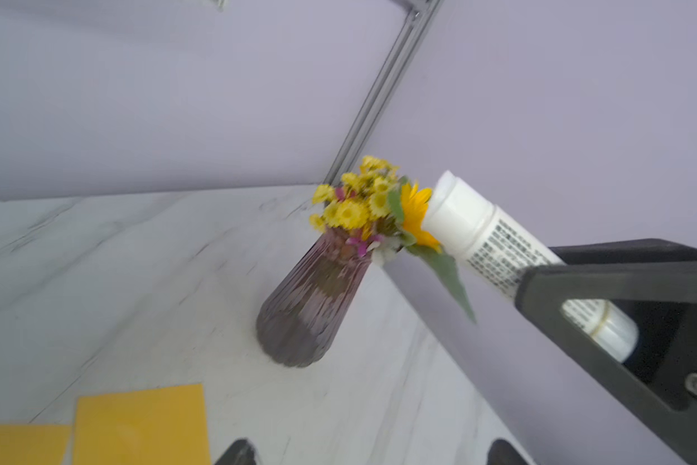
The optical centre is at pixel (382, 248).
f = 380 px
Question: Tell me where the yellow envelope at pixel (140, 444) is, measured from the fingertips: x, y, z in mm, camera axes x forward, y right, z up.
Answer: (256, -219, -122)

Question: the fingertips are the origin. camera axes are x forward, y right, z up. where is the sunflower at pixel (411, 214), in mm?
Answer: (250, 34, 79)

